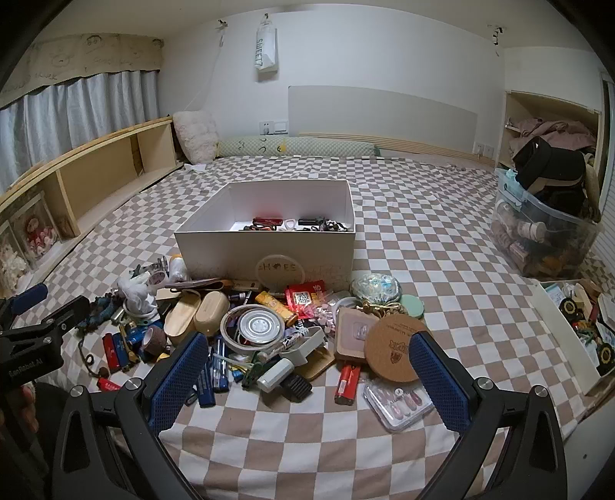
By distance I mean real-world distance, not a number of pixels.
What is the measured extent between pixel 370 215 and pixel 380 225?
5.7 centimetres

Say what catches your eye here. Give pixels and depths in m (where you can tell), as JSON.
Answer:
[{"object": "cork coaster", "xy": [396, 352], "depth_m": 0.267}, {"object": "white shoe box", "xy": [265, 246], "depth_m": 0.360}, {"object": "clear plastic bin", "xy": [546, 239]}, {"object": "white tray", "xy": [569, 331]}]

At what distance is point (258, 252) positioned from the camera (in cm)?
36.8

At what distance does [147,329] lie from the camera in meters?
0.293

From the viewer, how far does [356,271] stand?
1.475 feet

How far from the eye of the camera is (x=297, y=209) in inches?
23.44

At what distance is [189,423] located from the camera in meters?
0.210

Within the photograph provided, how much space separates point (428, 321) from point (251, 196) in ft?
1.632

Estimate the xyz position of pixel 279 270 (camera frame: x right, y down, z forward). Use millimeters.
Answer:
(-50, 11, 384)

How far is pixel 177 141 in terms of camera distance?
1.009m

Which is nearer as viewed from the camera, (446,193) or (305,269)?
(305,269)

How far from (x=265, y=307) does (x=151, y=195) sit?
81.4 cm

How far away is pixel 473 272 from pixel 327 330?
35.3 centimetres

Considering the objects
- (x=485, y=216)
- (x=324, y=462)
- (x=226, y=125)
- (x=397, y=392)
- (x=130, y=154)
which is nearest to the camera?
(x=324, y=462)

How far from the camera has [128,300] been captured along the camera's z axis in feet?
1.033

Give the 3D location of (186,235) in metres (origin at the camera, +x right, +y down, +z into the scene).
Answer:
(-0.209, -0.049, 0.362)

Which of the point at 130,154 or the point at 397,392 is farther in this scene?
the point at 130,154

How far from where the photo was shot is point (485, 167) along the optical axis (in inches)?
43.83
